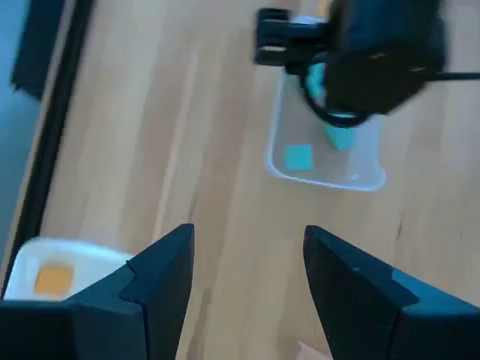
if the hand moves 500 mm straight ahead, does it still fall short of the white tub @ <24, 262>
Answer:
No.
my fingertips and the orange block @ <51, 280>, less than 720 mm apart?
Answer:
Yes.
In the left-right direction, how far is the white tub @ <24, 262> from the fingers? Answer in mm. Number only. Count right as positive.
Answer:
-224
